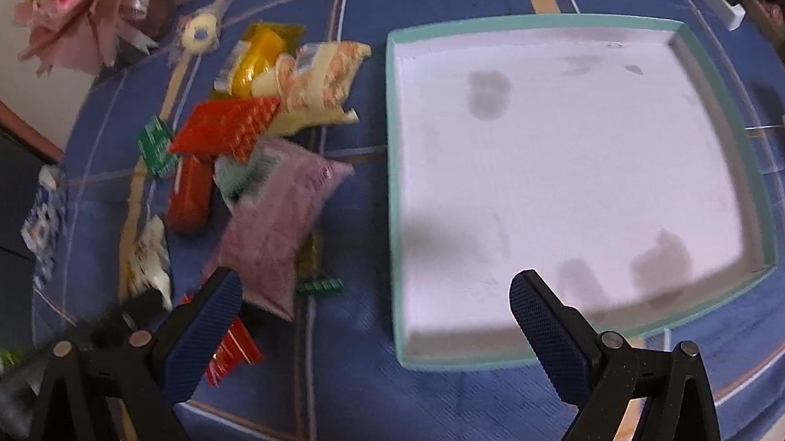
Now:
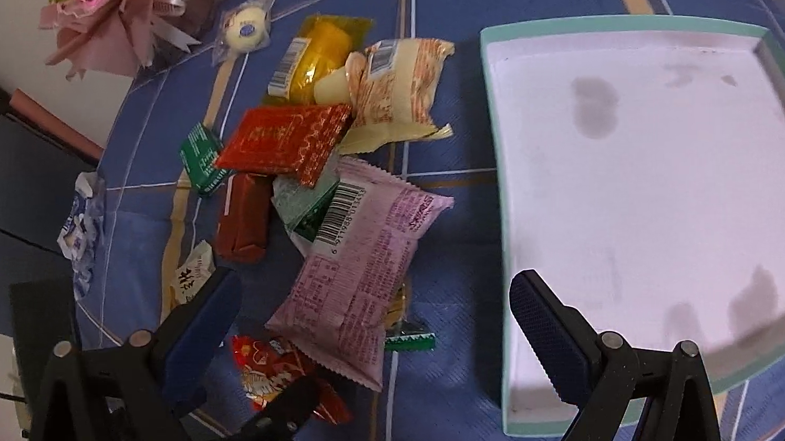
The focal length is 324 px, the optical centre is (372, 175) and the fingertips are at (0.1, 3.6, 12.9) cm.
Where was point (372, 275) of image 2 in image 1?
[283, 221]
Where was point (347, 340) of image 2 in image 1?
[262, 274]
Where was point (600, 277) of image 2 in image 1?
[488, 235]
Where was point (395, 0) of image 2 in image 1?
[329, 8]
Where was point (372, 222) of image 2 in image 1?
[285, 182]
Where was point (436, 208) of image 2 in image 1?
[337, 173]
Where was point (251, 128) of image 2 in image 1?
[199, 119]
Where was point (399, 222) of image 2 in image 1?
[305, 182]
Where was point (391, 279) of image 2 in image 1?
[298, 225]
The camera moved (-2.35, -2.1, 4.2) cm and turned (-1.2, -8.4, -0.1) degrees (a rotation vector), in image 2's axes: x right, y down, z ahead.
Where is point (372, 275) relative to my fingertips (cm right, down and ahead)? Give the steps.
In image 1: (283, 221)
Lens distortion: small
Corrected for the turn = (283, 221) rotated by (1.2, 8.4, 0.1) degrees = (333, 213)
Parallax in y = 213 - 275 = -62 px
Pixels from centre = 213 - 175 = 38 px
Depth = (focal length * move down - pixels from centre * move ahead) / parallax = (324 * (-2.1) - 38 * 4.2) / (-62) = (-680.4 - 159.6) / (-62) = -840 / (-62) = 13.5 cm
Right of the camera = (x - centre x) * depth / focal length = (372 - 372) * 13.5 / 324 = 0.0 cm
Down from the camera = (y - centre y) * depth / focal length = (275 - 175) * 13.5 / 324 = 4.2 cm
From the fingertips = (right, down, depth) - fingertips = (0.0, 4.2, 13.5) - (0.1, 3.6, 12.9) = (-0.1, 0.6, 0.6) cm
Would the fingertips close on that exact spot? yes
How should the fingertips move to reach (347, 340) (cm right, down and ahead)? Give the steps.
In image 1: (262, 274)
Lens distortion: too large to triangulate
Estimated depth ≈ 12.1 cm
Right of the camera ≈ -1.0 cm
Down from the camera ≈ 6.8 cm
From the fingertips = (right, down, depth) - fingertips = (-1.0, 6.8, 12.1) - (0.1, 3.6, 12.9) = (-1.1, 3.2, -0.8) cm
Would the fingertips close on that exact spot? no
